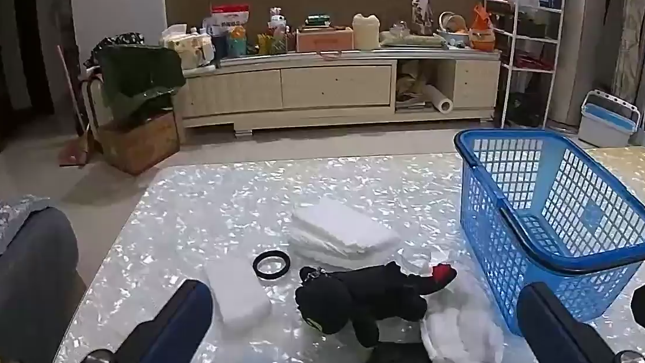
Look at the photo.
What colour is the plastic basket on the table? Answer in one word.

Blue

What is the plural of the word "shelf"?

Shelves

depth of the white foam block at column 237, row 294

36.2 centimetres

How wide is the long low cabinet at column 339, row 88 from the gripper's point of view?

35.0 centimetres

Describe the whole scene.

A shiny, pale-patterned table holds a plush toy, a plastic basket, a ring and several white items. Behind it, a long low cabinet stands against the wall with many household things on top. Part of a sofa shows on the left and a white shelf rack stands on the right.

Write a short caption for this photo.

Assorted items on a living room table

